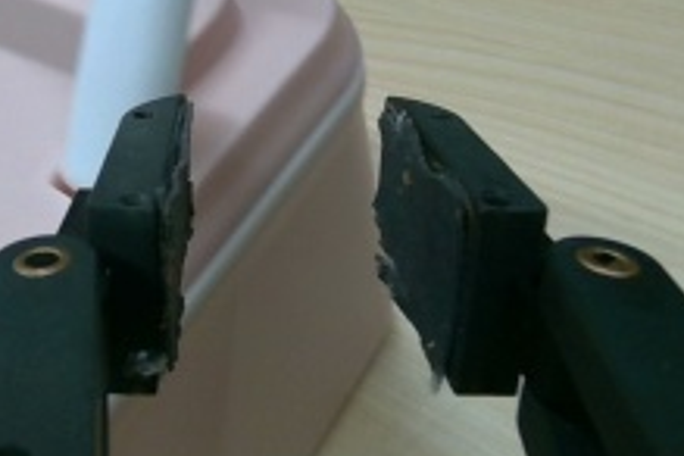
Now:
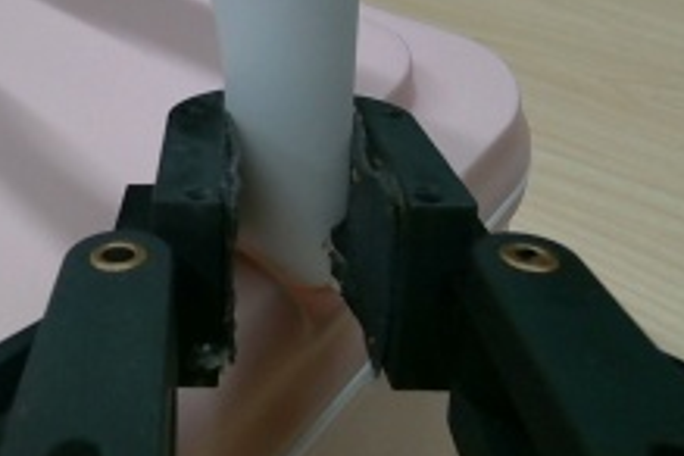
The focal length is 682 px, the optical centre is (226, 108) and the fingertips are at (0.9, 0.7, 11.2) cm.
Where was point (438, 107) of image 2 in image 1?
[264, 32]
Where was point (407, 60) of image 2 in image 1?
out of view
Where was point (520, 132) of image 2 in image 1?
[342, 43]
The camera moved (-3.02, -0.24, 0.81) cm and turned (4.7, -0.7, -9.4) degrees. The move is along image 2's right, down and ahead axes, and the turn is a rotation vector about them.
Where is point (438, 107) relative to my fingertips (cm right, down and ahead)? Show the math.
Same point in image 1: (264, 32)
Lens distortion: small
Corrected for the turn = (264, 32) rotated by (-4.7, 0.7, 9.4) degrees = (279, 96)
Disparity in x = 279 - 438 = -159 px
Pixels from centre = 279 - 226 = 53 px
Depth = (focal length * move right - pixels from centre * move ahead) / disparity = (682 * (-3.02) - 53 * 0.81) / (-159) = (-2059.64 - 42.93) / (-159) = -2102.57 / (-159) = 13.2 cm
Right of the camera = (x - centre x) * depth / focal length = (438 - 226) * 13.2 / 682 = 4.1 cm
Down from the camera = (y - centre y) * depth / focal length = (107 - 108) * 13.2 / 682 = 0.0 cm
From the fingertips = (right, down, depth) - fingertips = (4.1, 0.0, 13.2) - (0.9, 0.7, 11.2) = (3.2, -0.7, 2.0) cm
Between the fingers? no
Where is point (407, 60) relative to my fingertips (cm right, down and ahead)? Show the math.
Same point in image 1: out of view, so can't triangulate
Depth by eye ≈ 13.8 cm
Right of the camera = (x - centre x) * depth / focal length = (407 - 226) * 13.8 / 682 = 3.7 cm
Down from the camera = (y - centre y) * depth / focal length = (60 - 108) * 13.8 / 682 = -1.0 cm
From the fingertips = (right, down, depth) - fingertips = (3.7, -1.0, 13.8) - (0.9, 0.7, 11.2) = (2.8, -1.7, 2.6) cm
Between the fingers? no
